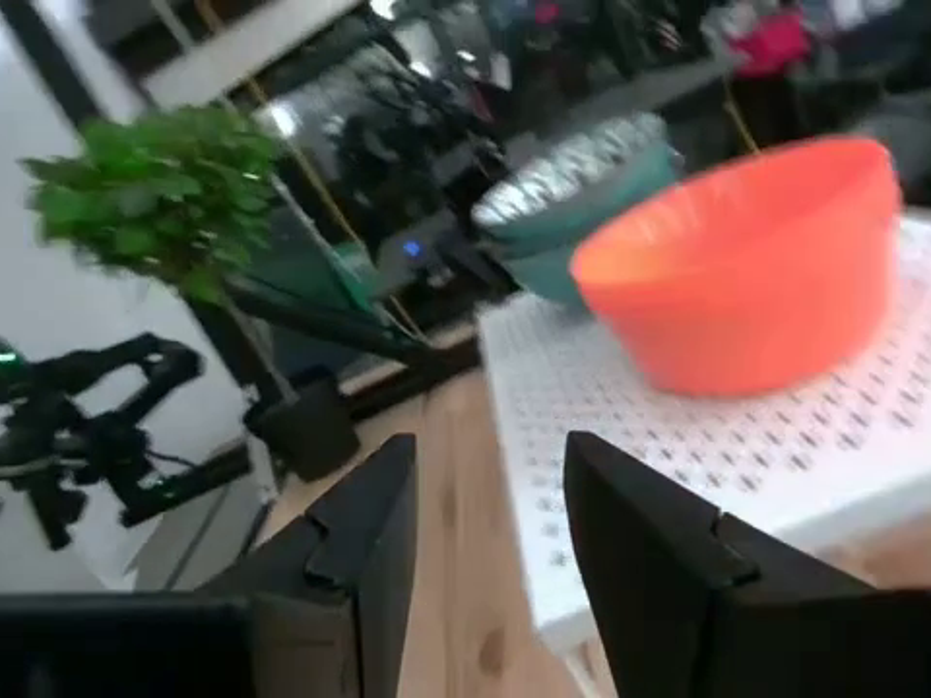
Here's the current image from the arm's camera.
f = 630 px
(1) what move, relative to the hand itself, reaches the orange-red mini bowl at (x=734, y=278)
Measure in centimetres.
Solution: right 8.3 cm, up 0.7 cm and forward 10.0 cm
